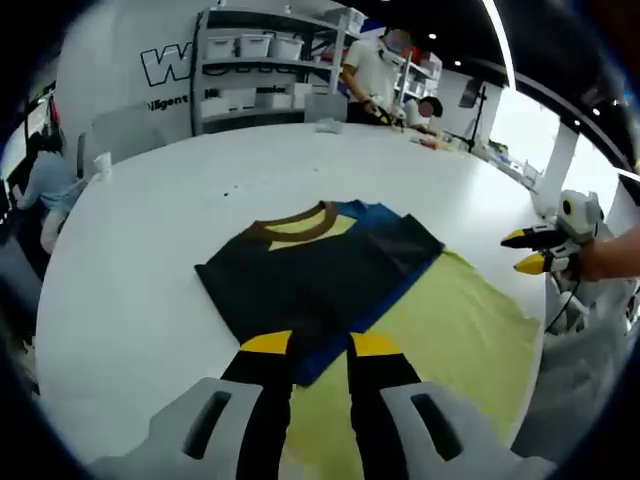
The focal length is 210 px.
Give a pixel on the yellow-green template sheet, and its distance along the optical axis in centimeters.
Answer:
(450, 341), 18.9 centimeters

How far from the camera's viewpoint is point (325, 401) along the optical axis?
0.14 metres

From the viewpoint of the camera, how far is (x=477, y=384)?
0.14 meters

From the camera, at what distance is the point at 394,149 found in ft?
2.61

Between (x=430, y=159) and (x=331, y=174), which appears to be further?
(x=430, y=159)

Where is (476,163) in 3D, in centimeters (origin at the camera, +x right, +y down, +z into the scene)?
(103.8, -52.0, 110.2)

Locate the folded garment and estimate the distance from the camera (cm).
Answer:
(320,269), 25.1 cm

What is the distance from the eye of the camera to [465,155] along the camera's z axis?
1.21 m

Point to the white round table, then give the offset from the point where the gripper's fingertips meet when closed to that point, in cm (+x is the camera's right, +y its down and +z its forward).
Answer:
(150,301), offset (-19.8, 2.1, 5.3)

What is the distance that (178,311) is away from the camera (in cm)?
17.9

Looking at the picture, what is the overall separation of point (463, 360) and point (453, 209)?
0.38 metres

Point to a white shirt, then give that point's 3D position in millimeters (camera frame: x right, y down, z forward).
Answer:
(370, 75), at (307, -1081, 1064)

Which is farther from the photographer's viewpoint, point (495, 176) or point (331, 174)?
point (495, 176)

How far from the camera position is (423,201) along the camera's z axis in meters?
0.44

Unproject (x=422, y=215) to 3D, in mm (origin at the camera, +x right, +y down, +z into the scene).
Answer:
(198, -49, 392)

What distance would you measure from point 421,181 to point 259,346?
0.59 metres

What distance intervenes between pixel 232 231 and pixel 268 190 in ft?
0.44

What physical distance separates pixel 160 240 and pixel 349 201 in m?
0.33

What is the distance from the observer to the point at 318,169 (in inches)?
19.43

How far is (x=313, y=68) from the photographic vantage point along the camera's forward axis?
2142 millimetres

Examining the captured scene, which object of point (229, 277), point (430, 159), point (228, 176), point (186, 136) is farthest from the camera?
point (186, 136)
